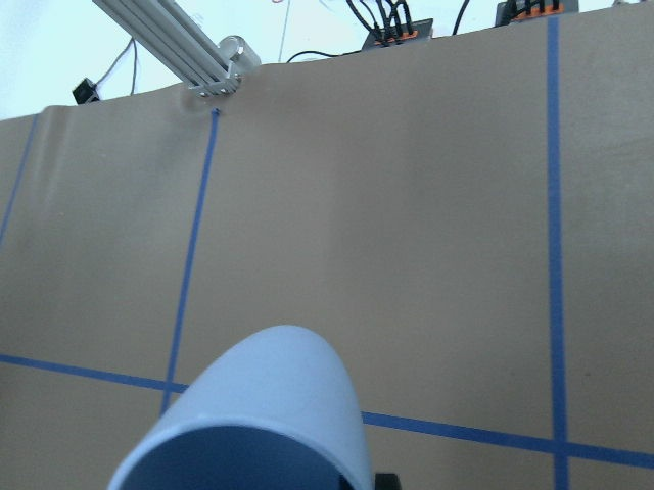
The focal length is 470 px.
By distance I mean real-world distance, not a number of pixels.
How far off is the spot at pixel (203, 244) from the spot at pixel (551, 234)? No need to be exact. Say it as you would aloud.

fifteen inches

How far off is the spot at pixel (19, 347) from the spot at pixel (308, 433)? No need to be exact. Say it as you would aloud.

twenty-seven inches

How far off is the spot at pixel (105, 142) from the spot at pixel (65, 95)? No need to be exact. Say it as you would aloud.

fourteen inches

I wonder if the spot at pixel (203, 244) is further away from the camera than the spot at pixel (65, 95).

nope

